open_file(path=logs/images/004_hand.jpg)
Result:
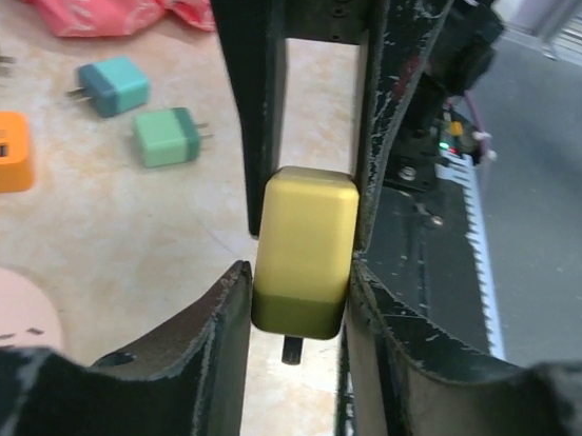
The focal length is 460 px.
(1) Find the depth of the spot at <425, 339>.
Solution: 8.5 cm
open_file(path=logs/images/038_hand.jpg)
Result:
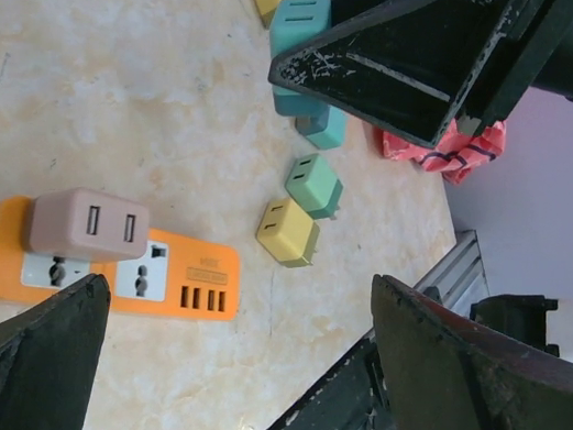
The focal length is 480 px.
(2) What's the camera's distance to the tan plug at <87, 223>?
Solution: 18.5 cm
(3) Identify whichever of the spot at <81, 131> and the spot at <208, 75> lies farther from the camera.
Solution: the spot at <208, 75>
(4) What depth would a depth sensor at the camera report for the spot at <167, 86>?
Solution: 32.8 cm
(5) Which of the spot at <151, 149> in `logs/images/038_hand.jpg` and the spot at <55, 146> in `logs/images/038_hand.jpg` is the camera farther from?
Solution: the spot at <151, 149> in `logs/images/038_hand.jpg`
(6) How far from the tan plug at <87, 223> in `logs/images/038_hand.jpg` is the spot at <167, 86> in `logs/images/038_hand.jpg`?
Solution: 17.0 cm
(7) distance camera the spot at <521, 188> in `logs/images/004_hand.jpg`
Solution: 47.8 cm
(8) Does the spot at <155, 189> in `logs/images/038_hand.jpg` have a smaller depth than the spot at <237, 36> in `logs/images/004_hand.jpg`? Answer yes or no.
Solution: no
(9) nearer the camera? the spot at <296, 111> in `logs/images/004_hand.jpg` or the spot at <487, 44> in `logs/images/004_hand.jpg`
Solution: the spot at <487, 44> in `logs/images/004_hand.jpg`
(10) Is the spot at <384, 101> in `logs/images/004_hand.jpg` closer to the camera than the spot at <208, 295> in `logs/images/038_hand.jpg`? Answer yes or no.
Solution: yes
